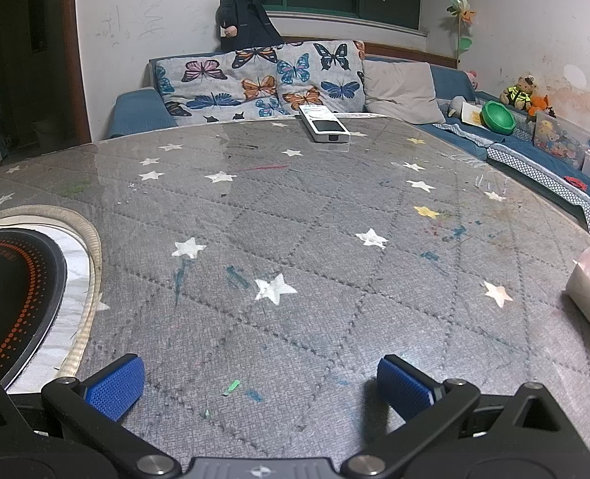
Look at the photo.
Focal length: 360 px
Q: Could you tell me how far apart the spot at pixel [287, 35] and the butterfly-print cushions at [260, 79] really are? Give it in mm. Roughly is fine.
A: ~748 millimetres.
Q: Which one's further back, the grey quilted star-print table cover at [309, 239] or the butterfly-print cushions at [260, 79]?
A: The butterfly-print cushions.
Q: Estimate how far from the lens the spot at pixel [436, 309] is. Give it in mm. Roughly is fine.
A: ~194 millimetres.
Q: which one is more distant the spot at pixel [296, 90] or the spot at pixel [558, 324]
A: The spot at pixel [296, 90].
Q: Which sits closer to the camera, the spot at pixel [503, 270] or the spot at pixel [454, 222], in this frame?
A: The spot at pixel [503, 270].
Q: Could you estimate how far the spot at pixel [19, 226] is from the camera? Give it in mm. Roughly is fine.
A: ~258 millimetres.
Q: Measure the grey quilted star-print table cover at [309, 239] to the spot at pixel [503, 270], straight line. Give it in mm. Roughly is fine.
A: ~146 millimetres.
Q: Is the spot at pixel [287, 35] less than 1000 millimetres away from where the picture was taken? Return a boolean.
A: False
